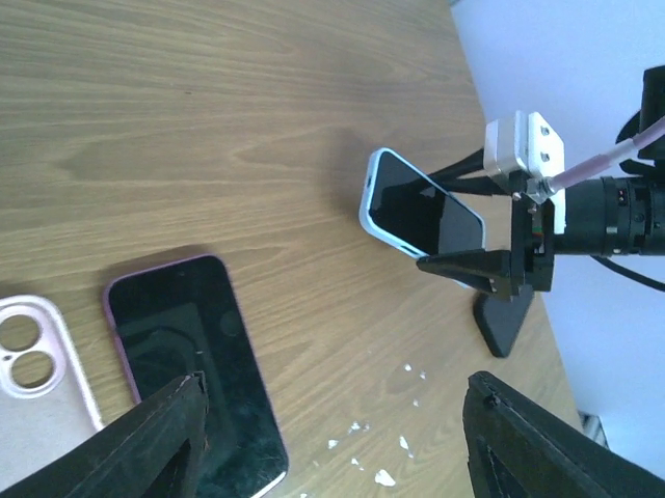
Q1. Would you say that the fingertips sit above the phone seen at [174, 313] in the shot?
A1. No.

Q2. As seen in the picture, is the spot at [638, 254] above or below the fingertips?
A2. Above.

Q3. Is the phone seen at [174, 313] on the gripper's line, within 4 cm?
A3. No.

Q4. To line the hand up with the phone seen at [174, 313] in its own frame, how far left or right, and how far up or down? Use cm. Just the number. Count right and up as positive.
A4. -8.7, -5.4

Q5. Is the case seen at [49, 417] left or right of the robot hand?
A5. left

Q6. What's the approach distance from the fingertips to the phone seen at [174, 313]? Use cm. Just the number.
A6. 11.5

